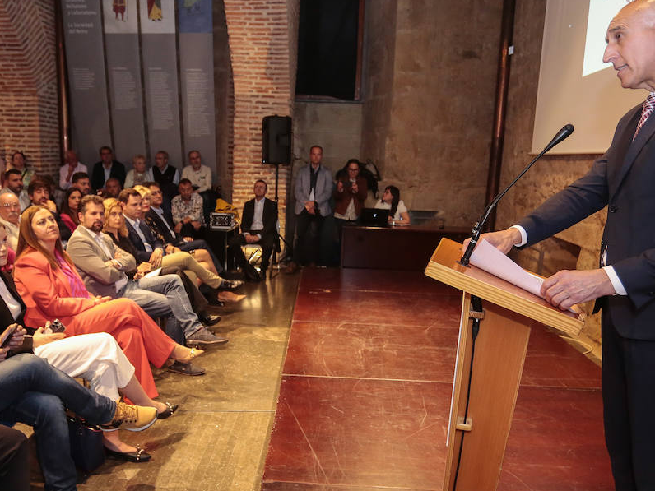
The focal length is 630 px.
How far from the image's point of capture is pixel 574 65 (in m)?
5.02

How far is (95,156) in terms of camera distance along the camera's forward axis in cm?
884

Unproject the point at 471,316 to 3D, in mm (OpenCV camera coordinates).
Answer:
(372, 185, 1636)

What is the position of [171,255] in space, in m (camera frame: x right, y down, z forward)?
(-1.24, 0.08, 4.89)

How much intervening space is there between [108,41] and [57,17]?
75 cm

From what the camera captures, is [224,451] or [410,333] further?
[410,333]

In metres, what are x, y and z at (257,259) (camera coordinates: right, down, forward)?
(-0.74, 0.15, 6.60)

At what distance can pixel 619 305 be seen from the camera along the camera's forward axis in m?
1.72

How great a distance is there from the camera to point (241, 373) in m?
3.73

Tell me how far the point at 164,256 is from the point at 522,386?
9.41 feet

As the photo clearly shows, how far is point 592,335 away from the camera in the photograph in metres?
4.63

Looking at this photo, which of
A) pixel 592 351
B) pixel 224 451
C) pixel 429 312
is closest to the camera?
pixel 224 451

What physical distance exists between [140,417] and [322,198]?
5.24 m

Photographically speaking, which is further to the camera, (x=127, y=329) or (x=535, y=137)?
(x=535, y=137)

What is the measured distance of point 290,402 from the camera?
328 centimetres

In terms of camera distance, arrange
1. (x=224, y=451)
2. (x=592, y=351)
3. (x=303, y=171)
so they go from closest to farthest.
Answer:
1. (x=224, y=451)
2. (x=592, y=351)
3. (x=303, y=171)

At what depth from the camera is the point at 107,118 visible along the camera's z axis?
8.72 metres

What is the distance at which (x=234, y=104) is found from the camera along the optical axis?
27.2ft

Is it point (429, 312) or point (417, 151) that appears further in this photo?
point (417, 151)

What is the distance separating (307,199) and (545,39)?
313 centimetres

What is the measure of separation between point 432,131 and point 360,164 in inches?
40.7

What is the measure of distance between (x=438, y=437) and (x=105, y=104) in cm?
735

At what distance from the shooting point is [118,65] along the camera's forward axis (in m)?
8.54
